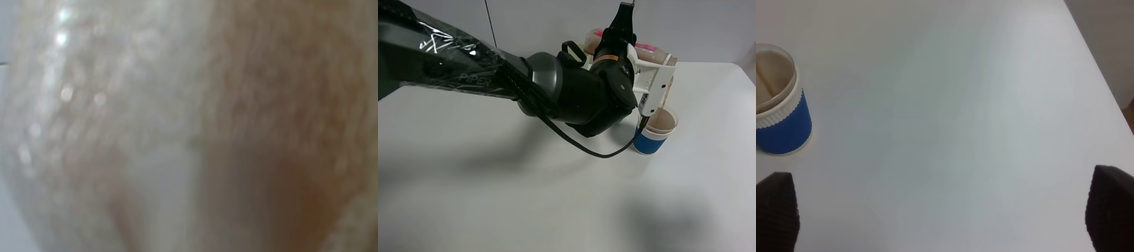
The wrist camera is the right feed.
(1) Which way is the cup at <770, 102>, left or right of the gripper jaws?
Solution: I'm going with left.
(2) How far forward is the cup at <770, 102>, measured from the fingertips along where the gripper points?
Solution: Something like 0.203 m.
